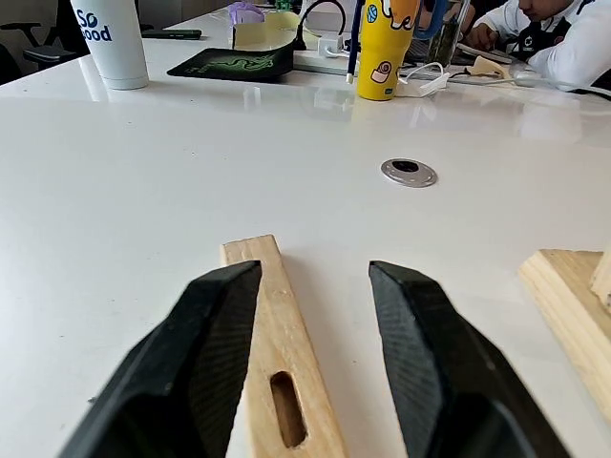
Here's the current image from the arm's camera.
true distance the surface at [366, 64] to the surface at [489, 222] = 14.7 in.
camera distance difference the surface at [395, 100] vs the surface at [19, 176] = 10.3 in.
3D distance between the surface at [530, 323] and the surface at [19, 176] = 16.8 in.
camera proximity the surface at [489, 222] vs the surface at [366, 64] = The surface at [489, 222].
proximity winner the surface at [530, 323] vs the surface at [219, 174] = The surface at [530, 323].
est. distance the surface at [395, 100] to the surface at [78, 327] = 21.8 in.
